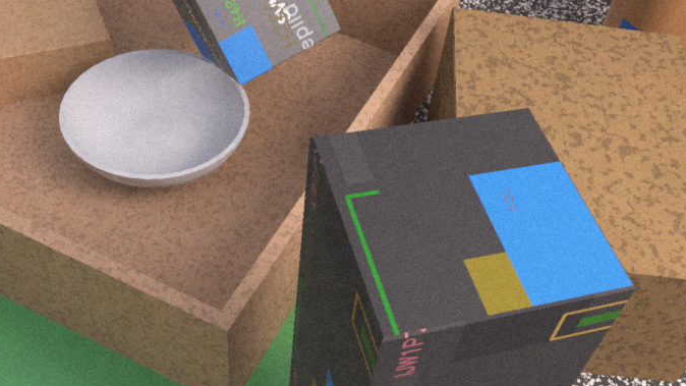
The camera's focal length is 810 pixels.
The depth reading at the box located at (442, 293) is 20.6 centimeters.
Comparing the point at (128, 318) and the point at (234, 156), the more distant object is the point at (234, 156).
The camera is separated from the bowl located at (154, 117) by 52.1 centimeters.
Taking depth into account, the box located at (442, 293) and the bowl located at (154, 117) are 35.4 centimeters apart.
